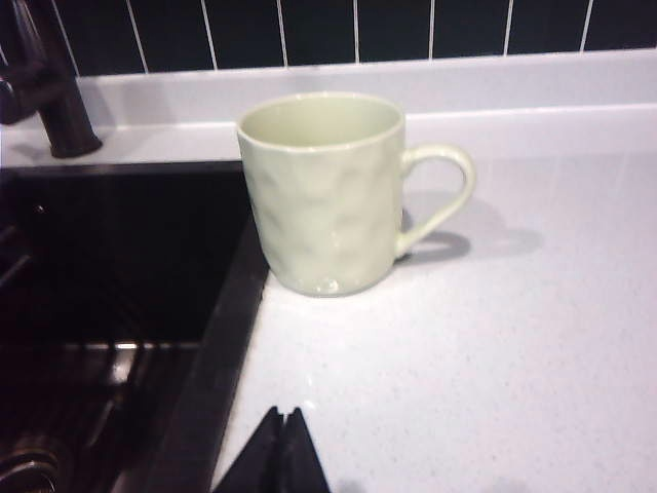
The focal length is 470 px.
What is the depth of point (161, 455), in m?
0.19
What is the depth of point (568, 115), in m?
0.49
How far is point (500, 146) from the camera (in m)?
0.43
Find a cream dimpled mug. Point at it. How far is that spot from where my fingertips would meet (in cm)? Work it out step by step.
Where the fingertips would meet: at (290, 426), depth ≈ 9.6 cm
Cream dimpled mug: at (325, 195), depth ≈ 22.6 cm
Ahead = object depth − fingertip depth = 22.6 − 9.6 = 13.0 cm
Right of the fingertips ≈ 0.5 cm
Down from the fingertips ≈ -6.1 cm
Total distance = √(ahead² + right² + down²) = √(13.0² + 0.5² + (-6.1)²) = 14.4 cm
